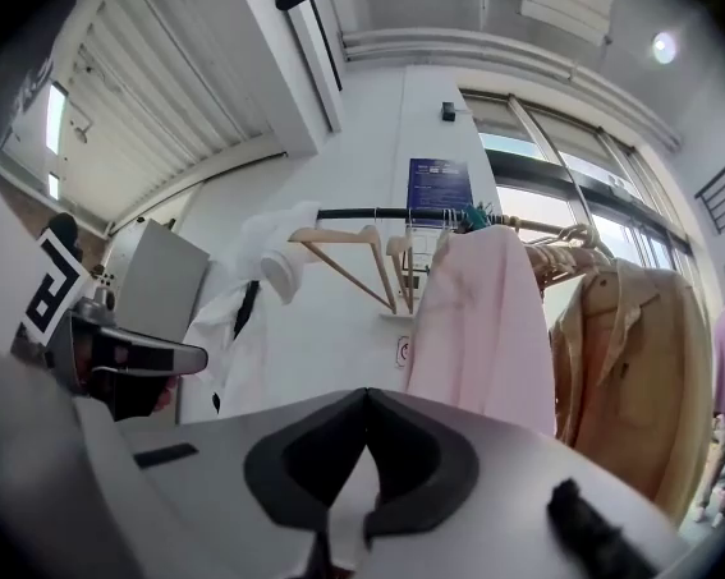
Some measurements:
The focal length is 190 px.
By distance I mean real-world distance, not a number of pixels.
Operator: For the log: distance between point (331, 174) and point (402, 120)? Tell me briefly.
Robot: Around 73.1 centimeters, point to point.
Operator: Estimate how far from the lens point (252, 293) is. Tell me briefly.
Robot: About 46.8 centimeters.
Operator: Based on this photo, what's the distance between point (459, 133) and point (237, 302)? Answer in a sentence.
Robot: That's roughly 152.1 centimeters.
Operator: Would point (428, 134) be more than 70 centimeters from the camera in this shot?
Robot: yes
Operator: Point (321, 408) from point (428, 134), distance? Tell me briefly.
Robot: Just about 149.2 centimeters.
